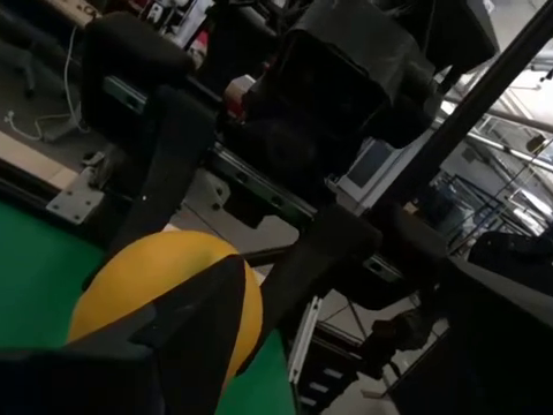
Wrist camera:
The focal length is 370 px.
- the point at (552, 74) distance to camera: 9.3 ft.
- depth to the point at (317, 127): 0.5 ft.
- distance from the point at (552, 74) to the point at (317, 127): 11.9 ft.
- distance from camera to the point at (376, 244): 0.5 ft.
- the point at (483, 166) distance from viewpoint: 15.0 ft.
